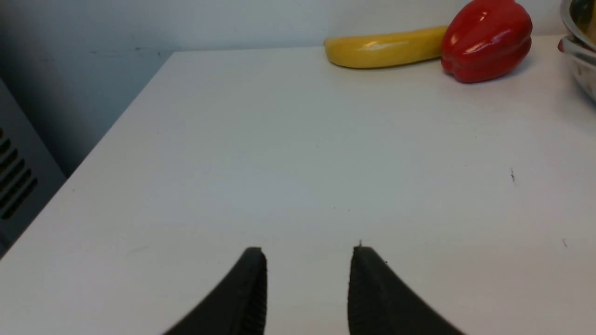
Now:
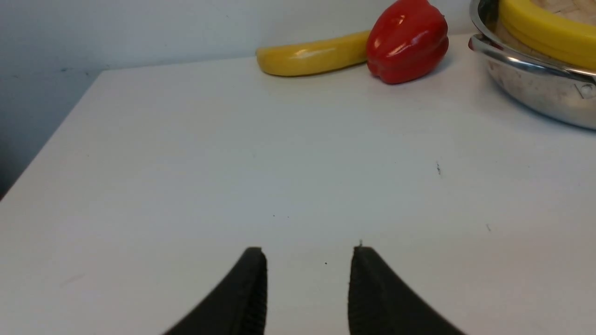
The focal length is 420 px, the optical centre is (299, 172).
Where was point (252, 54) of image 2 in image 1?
[320, 43]
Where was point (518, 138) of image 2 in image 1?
out of view
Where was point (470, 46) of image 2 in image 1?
[560, 48]
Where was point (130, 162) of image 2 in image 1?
[197, 142]
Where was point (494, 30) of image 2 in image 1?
[586, 32]
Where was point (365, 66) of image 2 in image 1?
[438, 62]
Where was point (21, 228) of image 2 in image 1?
[94, 195]
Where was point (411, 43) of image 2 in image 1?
[492, 41]
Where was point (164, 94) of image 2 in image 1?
[231, 78]
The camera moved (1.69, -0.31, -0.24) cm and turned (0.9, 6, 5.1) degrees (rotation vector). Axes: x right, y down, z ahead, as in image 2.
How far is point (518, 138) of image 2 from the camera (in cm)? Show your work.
Same point in image 1: out of view, so can't triangulate
Depth ≈ 37.2 cm
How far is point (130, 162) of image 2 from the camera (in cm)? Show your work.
Same point in image 1: (197, 142)
Lens distortion: small
With the camera's turn undone = (197, 142) rotated by (-0.9, -6, -5.1) degrees = (147, 159)
Disparity in x = 147 − 130 = 17 px
Pixels from centre = 147 − 299 = -152 px
Depth = (focal length × move right − pixels from centre × move ahead) / disparity = (420 × 1.69 − (-152) × (-0.24)) / 17 = (709.8 − 36.48) / 17 = 673.32 / 17 = 39.6 cm
